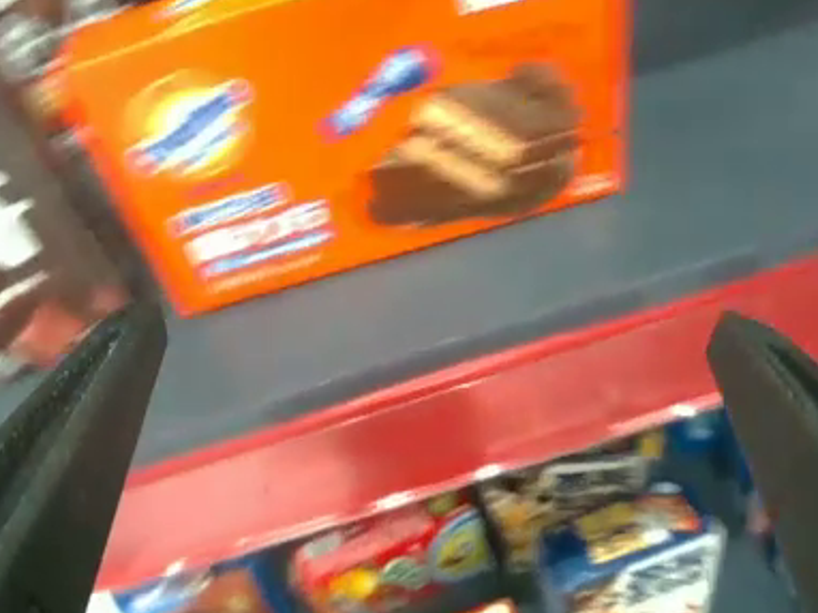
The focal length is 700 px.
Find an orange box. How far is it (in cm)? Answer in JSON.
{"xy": [335, 118], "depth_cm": 23.2}
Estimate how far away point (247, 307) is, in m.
0.276
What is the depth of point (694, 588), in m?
0.474
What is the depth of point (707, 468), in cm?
61.5
